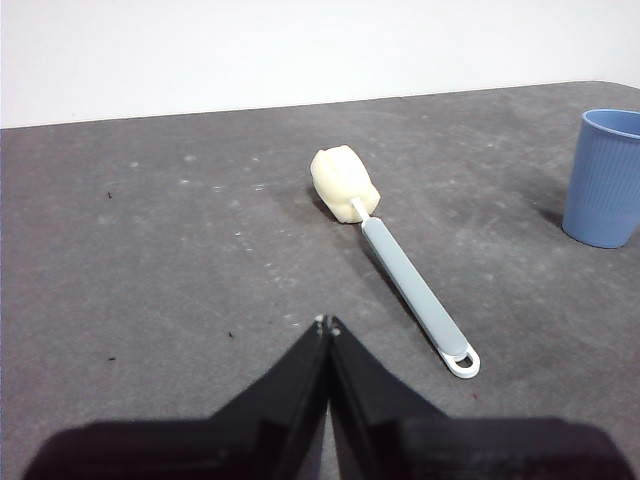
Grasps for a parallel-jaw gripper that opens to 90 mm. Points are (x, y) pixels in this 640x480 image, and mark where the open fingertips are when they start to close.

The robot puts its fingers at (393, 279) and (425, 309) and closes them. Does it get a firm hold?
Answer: No

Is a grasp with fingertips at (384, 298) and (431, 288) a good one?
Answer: Yes

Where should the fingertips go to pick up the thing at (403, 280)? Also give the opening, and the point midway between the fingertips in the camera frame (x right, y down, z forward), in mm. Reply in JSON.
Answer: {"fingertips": [[359, 288], [447, 286]], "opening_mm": 68, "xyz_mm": [59, 36, 348]}

